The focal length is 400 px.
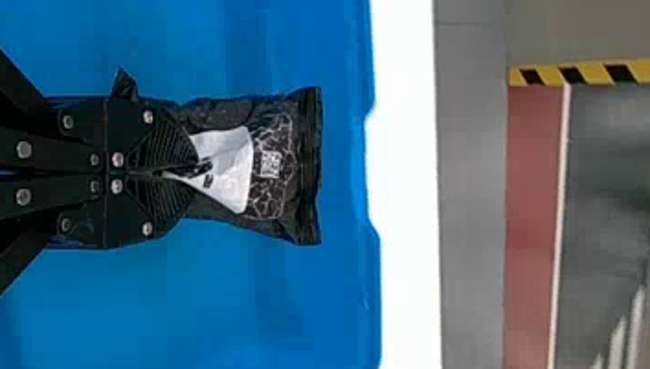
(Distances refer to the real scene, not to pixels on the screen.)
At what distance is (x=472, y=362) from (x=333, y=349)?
2342 mm

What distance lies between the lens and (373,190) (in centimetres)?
38.3

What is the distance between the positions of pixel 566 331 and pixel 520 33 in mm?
2666

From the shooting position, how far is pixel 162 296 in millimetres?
267

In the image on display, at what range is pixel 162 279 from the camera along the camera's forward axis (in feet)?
0.872

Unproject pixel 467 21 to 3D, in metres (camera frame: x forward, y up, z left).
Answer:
(1.800, 0.753, -0.652)

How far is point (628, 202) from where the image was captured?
4.307 metres

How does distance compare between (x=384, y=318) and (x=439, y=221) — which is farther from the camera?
(x=439, y=221)

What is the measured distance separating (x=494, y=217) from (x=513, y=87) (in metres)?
0.769

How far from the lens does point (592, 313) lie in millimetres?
3856

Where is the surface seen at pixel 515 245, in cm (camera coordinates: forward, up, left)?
(248.6, -37.7, -118.2)

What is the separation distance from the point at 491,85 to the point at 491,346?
5.097 ft

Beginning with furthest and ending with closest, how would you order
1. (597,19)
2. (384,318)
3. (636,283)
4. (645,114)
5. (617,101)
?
(636,283) > (645,114) > (617,101) > (597,19) > (384,318)

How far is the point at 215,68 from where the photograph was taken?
270mm

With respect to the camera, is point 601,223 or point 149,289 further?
point 601,223

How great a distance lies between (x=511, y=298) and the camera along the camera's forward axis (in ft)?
8.403

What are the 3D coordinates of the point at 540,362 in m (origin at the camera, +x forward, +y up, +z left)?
(3.070, -1.364, -1.649)

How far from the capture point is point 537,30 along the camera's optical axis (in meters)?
1.934

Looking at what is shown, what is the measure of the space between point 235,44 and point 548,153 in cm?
285.5

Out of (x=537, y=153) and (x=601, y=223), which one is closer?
(x=537, y=153)

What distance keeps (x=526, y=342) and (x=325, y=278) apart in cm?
308.0

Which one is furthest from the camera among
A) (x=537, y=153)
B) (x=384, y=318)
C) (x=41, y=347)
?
(x=537, y=153)

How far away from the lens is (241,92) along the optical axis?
284 millimetres
